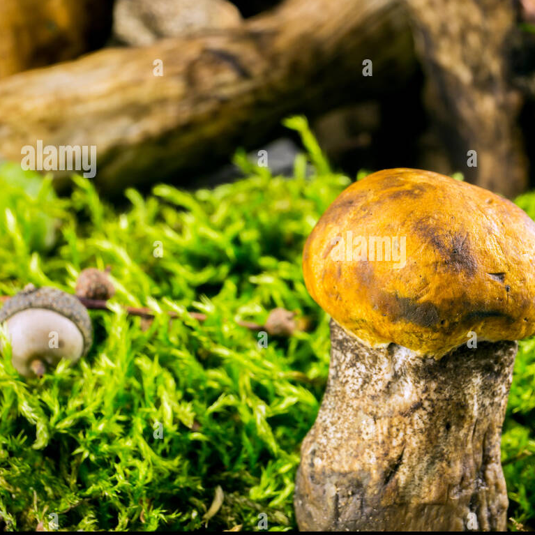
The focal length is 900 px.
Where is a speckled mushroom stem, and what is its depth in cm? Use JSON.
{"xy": [407, 440], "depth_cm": 11.6}
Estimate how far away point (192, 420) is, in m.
0.13
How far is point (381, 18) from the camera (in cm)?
22.0
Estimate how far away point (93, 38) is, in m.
0.22
